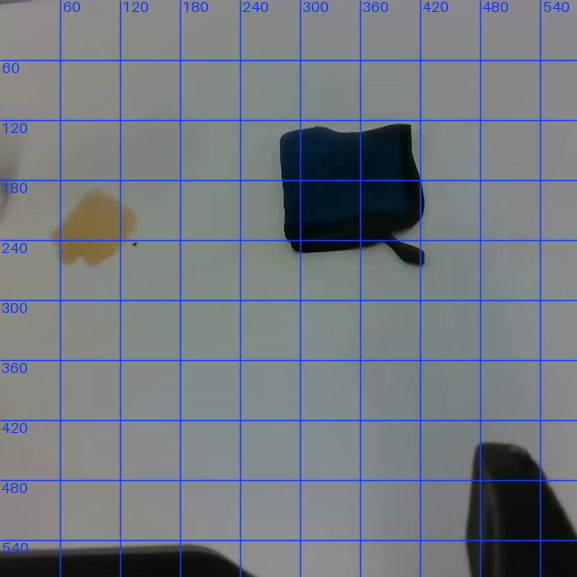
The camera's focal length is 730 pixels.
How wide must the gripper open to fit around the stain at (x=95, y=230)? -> 7.1cm
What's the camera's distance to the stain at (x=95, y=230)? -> 60.3cm
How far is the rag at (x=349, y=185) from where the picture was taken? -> 58.3cm
